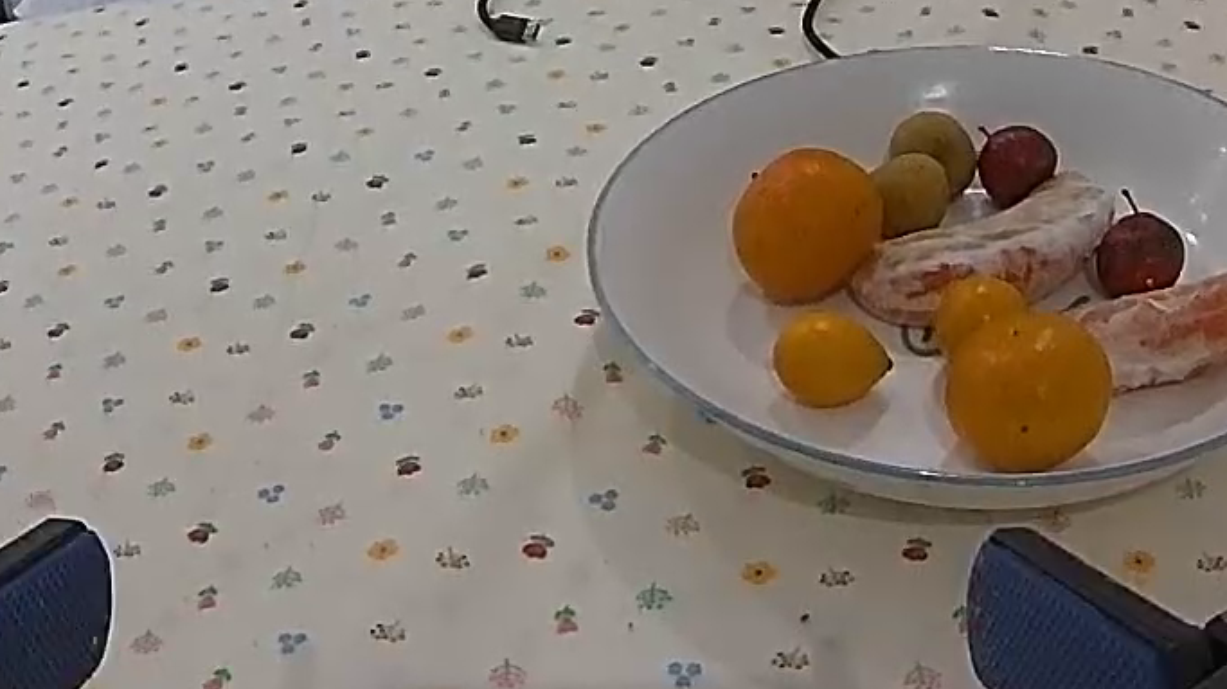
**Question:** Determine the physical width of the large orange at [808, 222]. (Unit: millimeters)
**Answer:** I'd estimate 43 millimeters.

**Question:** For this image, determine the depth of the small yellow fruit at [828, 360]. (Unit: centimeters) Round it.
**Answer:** Approximately 33 centimeters.

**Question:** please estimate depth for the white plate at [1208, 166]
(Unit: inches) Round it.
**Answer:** Around 14 inches.

